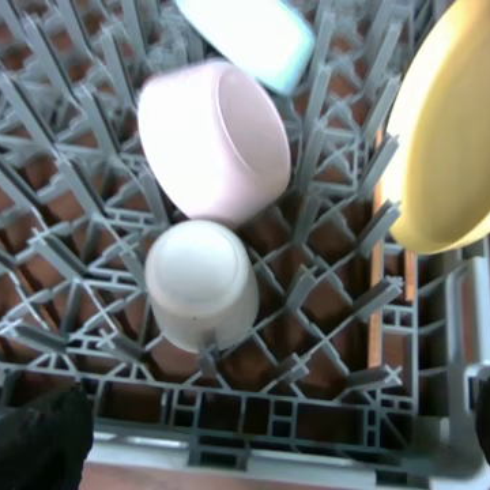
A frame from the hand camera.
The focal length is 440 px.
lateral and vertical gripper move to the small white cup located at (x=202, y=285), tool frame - 1.6 inches to the left, 2.1 inches down
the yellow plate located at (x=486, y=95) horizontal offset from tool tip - 5.6 inches to the right
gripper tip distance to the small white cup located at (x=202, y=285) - 5.9 inches
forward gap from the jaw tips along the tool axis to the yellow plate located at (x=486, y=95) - 9.7 inches
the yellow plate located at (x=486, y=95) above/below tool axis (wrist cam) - 1.3 inches up
